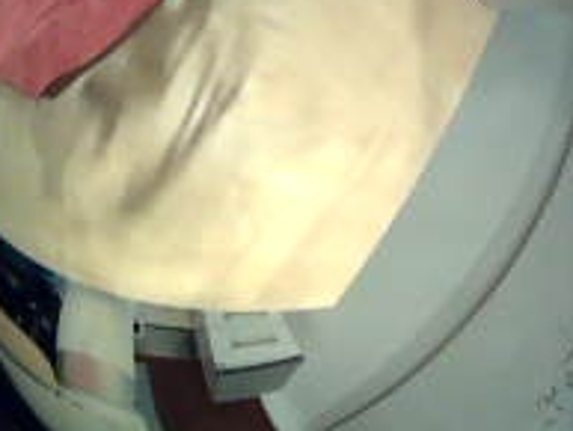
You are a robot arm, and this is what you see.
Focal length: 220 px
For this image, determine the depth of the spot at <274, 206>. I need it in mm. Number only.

220

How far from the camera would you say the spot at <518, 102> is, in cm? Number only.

38.9

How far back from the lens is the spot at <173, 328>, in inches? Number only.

58.5

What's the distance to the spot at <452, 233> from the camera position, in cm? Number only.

59.3

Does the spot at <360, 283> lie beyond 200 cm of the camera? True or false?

False.

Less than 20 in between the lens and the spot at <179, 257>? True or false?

True.

